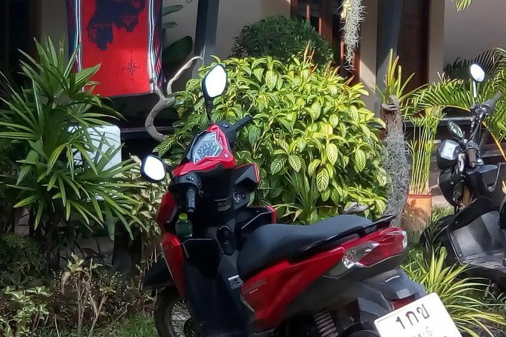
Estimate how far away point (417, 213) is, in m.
7.836
